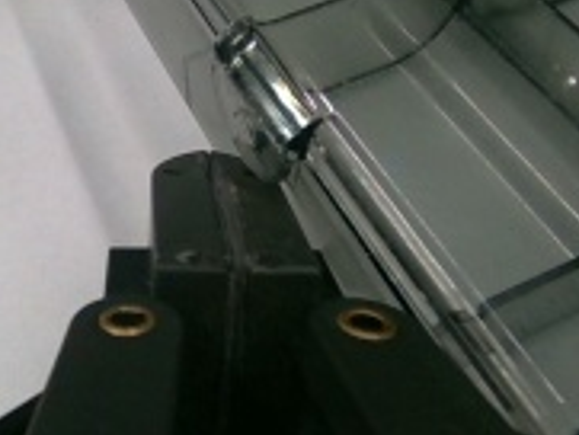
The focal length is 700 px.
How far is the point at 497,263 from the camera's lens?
134mm

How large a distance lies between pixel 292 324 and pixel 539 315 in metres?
0.062

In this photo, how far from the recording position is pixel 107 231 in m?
0.133

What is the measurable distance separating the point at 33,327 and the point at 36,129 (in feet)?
0.153

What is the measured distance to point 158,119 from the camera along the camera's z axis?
5.81 inches

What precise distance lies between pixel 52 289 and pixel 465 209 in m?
0.079

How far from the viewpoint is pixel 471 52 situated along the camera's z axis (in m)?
0.160

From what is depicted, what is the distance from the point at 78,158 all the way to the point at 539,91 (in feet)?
0.317

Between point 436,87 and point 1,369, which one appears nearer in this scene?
point 1,369

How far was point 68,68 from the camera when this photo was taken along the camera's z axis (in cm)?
15.4

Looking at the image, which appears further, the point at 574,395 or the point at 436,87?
the point at 436,87

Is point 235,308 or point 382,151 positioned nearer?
point 235,308

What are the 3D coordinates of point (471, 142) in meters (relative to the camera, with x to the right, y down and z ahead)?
(0.035, -0.015, 0.148)

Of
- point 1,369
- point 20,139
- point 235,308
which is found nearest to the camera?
point 235,308

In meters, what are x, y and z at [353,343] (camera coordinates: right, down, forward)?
(0.006, 0.012, 0.070)

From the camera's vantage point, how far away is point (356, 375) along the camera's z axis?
0.065m

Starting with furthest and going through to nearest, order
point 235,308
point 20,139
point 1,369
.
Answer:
point 20,139 → point 1,369 → point 235,308

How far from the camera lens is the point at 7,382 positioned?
11.7 cm

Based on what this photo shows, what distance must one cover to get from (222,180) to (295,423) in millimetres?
34

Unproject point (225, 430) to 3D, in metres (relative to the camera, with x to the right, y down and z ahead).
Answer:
(-0.007, 0.024, 0.080)

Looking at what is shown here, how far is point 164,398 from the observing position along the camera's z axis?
60mm

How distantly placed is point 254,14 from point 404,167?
0.053 m

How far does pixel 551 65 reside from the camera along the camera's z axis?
159mm
